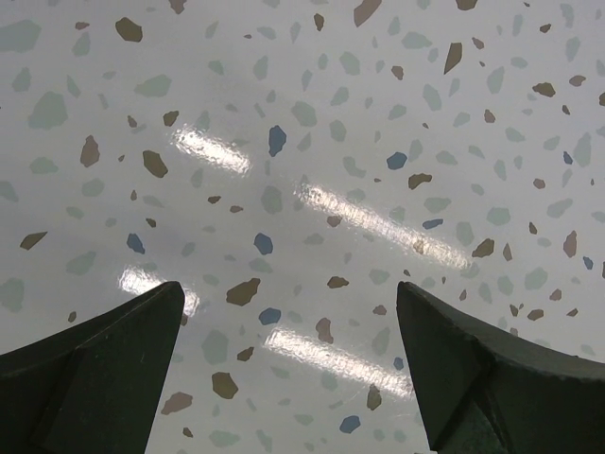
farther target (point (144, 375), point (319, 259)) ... Point (319, 259)
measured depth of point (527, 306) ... 11.2 in
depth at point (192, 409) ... 10.0 in
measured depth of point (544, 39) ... 11.2 in
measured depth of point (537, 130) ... 11.2 in
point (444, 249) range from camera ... 10.8 in
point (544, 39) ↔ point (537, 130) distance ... 2.8 in
